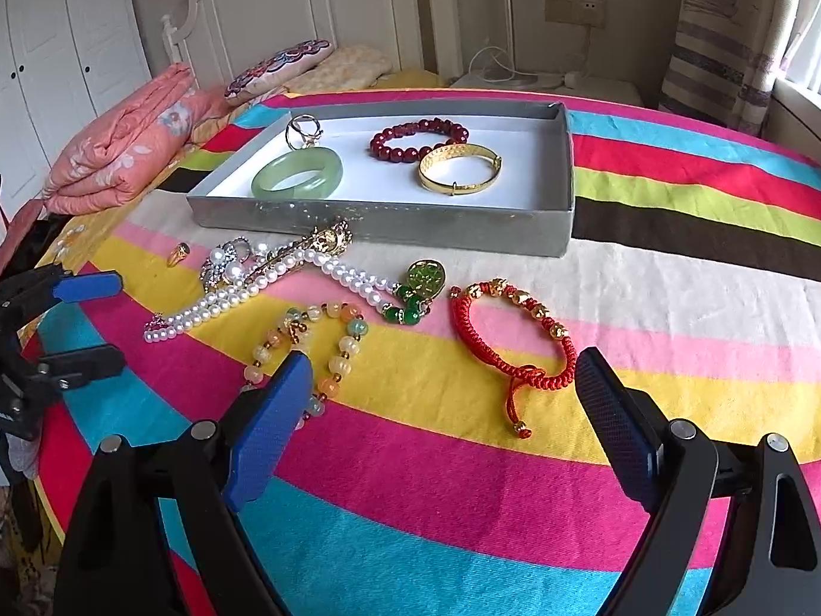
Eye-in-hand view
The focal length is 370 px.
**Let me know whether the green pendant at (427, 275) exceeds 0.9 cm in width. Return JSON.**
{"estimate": true}

